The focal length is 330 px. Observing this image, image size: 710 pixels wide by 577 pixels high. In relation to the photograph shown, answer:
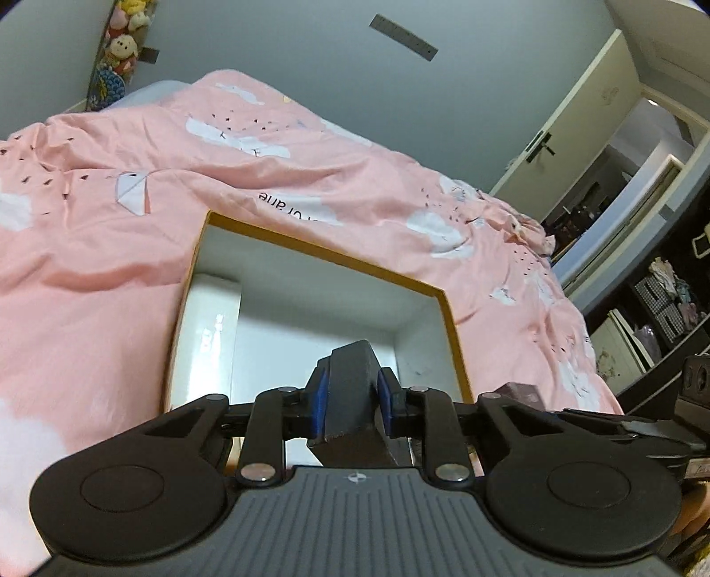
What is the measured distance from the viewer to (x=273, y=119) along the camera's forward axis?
0.743 meters

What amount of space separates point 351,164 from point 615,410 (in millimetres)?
749

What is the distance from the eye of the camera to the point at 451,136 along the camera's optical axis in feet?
5.932

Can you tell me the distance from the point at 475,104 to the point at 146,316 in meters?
2.049

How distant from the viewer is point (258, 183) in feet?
1.667

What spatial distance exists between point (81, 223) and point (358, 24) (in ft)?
5.756

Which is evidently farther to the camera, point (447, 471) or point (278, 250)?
point (278, 250)

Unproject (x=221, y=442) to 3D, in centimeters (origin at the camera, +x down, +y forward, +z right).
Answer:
(4.0, 8.0, -3.7)

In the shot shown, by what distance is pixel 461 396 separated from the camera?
34.3cm

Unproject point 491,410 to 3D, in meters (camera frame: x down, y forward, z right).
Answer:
(0.033, 0.086, 0.039)

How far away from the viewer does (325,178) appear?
22.90 inches

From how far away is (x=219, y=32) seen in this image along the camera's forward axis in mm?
1211

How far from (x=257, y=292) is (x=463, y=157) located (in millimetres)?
1938

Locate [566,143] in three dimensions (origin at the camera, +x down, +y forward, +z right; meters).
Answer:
(-1.004, 1.680, 1.362)

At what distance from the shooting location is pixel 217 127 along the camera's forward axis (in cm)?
60.8

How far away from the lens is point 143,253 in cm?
28.0

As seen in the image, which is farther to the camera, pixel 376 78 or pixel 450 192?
pixel 376 78

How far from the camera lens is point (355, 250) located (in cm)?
50.1

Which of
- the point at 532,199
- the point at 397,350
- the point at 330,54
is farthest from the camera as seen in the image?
the point at 532,199

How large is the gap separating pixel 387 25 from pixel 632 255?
200.9 centimetres

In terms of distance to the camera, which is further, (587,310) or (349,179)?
(587,310)

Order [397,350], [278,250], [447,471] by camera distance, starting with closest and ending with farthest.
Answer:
[447,471]
[278,250]
[397,350]

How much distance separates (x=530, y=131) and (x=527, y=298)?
1594 millimetres
